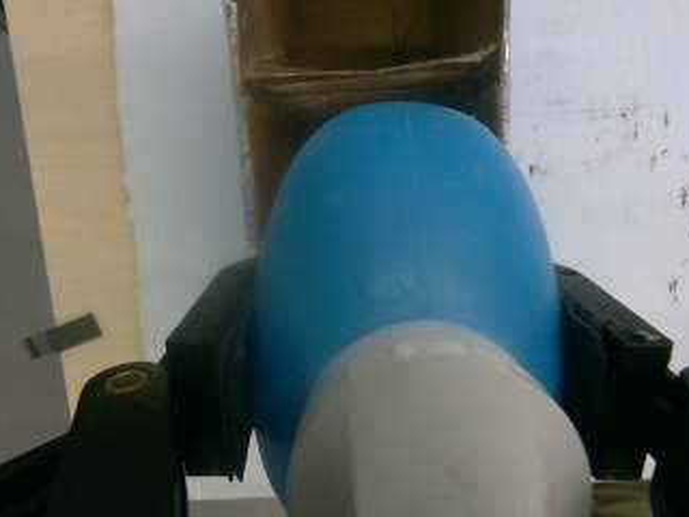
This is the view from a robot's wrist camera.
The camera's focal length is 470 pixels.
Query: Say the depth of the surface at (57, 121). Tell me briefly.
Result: Somewhere near 37 cm.
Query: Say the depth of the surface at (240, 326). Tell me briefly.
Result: Somewhere near 8 cm.
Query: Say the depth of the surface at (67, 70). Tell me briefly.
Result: Somewhere near 36 cm.
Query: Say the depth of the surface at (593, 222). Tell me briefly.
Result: Somewhere near 35 cm.
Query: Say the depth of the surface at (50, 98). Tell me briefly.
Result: Somewhere near 37 cm.
